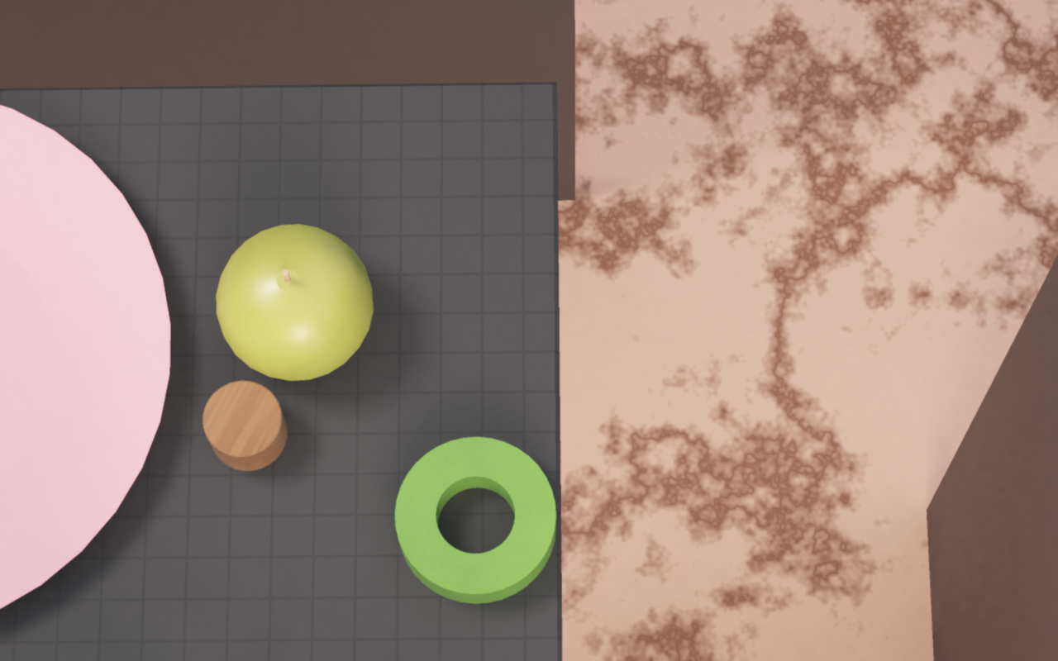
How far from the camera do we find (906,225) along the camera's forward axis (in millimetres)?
2072

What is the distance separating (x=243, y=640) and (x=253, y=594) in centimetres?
1.9

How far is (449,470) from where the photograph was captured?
1.130 m

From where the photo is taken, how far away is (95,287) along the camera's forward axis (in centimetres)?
116.4

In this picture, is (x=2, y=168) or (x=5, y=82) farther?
(x=5, y=82)

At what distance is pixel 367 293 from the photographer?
1.132 meters

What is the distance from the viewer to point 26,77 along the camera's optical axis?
1.846 m

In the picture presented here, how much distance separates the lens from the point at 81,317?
1163mm

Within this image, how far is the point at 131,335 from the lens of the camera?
3.787 feet

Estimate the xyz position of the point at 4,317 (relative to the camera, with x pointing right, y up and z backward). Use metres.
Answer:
(-0.219, 0.005, -1.168)

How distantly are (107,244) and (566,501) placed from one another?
2.910 ft

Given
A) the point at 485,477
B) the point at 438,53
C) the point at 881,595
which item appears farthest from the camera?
the point at 881,595

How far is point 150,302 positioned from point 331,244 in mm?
85

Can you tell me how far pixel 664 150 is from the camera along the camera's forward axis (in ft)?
6.865

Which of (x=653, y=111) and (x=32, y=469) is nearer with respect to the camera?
(x=32, y=469)

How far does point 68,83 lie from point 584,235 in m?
0.421

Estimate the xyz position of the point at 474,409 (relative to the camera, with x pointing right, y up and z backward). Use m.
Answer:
(-0.022, -0.033, -1.157)
